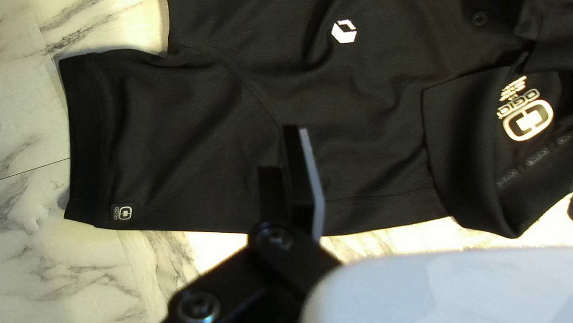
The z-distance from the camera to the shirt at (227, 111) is 426 millimeters.
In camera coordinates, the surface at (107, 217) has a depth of 440 millimeters.
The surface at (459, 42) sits 415 millimeters from the camera.
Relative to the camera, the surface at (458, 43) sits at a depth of 416 millimeters.
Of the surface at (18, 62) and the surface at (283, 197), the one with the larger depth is the surface at (18, 62).
